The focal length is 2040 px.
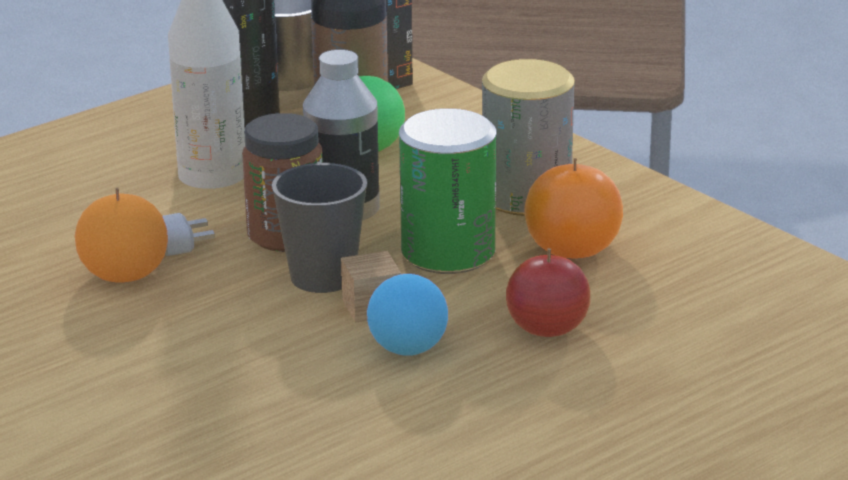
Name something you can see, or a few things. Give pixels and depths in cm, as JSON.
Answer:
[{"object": "cup", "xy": [319, 221], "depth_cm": 151.2}]

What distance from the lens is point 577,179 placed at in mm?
1562

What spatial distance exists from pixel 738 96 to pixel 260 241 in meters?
2.44

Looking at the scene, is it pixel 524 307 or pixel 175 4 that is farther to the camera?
pixel 175 4

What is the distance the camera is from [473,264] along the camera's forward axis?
61.88 inches

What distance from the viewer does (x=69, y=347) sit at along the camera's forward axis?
148.3 centimetres

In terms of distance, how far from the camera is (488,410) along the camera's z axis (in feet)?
4.60

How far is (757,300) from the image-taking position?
153.3 centimetres

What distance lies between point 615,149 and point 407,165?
7.222ft

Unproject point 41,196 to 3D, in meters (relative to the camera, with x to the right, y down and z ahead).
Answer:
(-0.319, -0.036, 1.700)

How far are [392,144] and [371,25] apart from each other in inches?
4.15

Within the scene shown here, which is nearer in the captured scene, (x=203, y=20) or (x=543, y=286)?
(x=543, y=286)

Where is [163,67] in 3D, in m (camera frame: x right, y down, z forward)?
(-0.520, -0.345, 4.071)

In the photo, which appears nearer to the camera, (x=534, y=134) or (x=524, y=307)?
(x=524, y=307)

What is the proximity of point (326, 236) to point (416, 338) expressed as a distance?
128 millimetres

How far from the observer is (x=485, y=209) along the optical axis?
155.9cm

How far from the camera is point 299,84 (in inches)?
74.19

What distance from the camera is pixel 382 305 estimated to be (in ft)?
4.72
